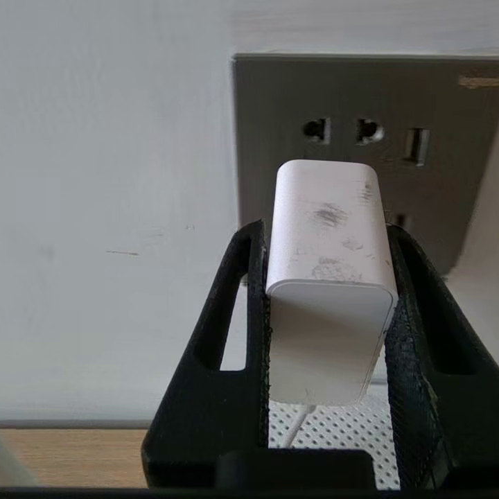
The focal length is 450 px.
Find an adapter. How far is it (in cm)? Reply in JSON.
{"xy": [324, 304], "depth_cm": 9.7}
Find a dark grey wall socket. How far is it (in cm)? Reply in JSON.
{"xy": [373, 103], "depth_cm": 13.9}
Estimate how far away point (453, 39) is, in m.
0.14
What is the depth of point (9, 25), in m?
0.13
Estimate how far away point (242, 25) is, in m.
0.13
